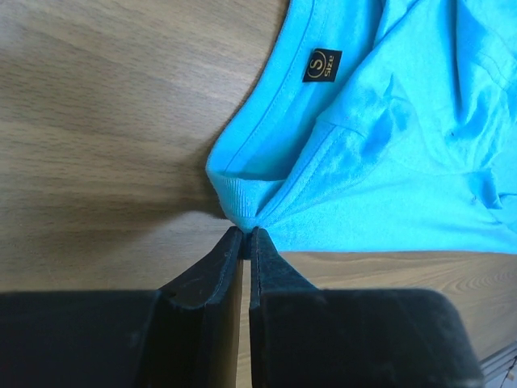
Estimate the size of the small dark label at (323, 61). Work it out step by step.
Actual size: about 1.6 cm
Opposite edges: (318, 80), (327, 49)
Size in the image = sqrt((327 - 318)^2 + (80 - 49)^2) = 32 px
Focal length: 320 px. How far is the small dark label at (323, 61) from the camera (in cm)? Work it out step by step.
Depth = focal length * actual size / size in the image = 320 * 1.6 / 32 = 16.0 cm
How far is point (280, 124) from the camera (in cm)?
16.6
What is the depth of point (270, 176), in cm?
17.0
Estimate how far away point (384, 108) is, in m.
0.191
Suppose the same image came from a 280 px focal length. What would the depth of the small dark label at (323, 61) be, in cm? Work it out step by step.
Depth = focal length * actual size / size in the image = 280 * 1.6 / 32 = 14.0 cm
